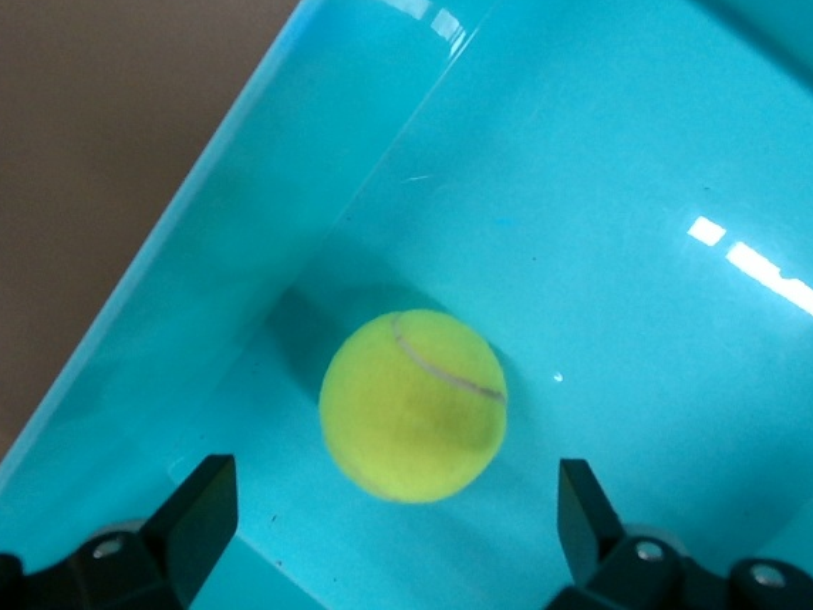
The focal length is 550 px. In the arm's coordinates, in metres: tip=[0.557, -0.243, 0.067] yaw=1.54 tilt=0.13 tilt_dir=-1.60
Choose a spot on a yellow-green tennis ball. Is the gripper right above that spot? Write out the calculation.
Yellow-green tennis ball: pixel (414, 405)
Where the gripper would land: (416, 435)
Error right in the picture ≈ -0.001 m
Error up in the picture ≈ 0.010 m
Picture right, in the arm's axes = (cos(yaw), sin(yaw)) = (cos(1.54), sin(1.54)) = (0.031, 1.000)
Picture up, in the arm's axes = (-sin(yaw), cos(yaw)) = (-1.000, 0.031)
Move = error right · picture right + error up · picture up = -0.001 · (0.031, 1.000) + 0.010 · (-1.000, 0.031) = (-0.010, -0.001) m
Target = tip + move = (0.557, -0.243) + (-0.010, -0.001) = (0.547, -0.244) m
Length of the move = √((-0.010)² + (-0.001)²) = 0.010 m
Lined up (within 0.02 m)? 0.010 < 0.02, so yes
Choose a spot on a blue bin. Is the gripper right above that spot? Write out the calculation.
Blue bin: pixel (252, 233)
Where the gripper would land: (416, 435)
Error right in the picture ≈ -0.047 m
Error up in the picture ≈ 0.071 m
Picture right, in the arm's axes = (cos(yaw), sin(yaw)) = (cos(1.54), sin(1.54)) = (0.031, 1.000)
Picture up, in the arm's axes = (-sin(yaw), cos(yaw)) = (-1.000, 0.031)
Move = error right · picture right + error up · picture up = -0.047 · (0.031, 1.000) + 0.071 · (-1.000, 0.031) = (-0.072, -0.045) m
Target = tip + move = (0.557, -0.243) + (-0.072, -0.045) = (0.485, -0.288) m
Length of the move = √((-0.072)² + (-0.045)²) = 0.085 m
Lined up (within 0.02 m)? 0.085 ≥ 0.02, so no
